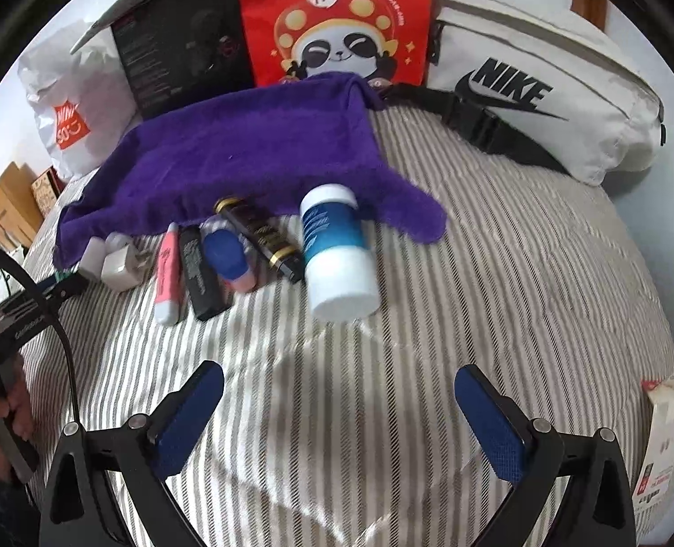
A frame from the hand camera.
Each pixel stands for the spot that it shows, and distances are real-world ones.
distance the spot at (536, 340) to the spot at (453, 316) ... 0.061 m
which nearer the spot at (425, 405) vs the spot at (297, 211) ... The spot at (425, 405)
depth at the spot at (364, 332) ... 0.147 m
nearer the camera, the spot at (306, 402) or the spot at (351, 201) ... The spot at (306, 402)
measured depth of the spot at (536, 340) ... 0.135 m
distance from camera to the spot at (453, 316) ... 0.147 m
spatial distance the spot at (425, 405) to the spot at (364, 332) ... 0.052 m
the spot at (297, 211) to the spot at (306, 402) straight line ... 0.129 m
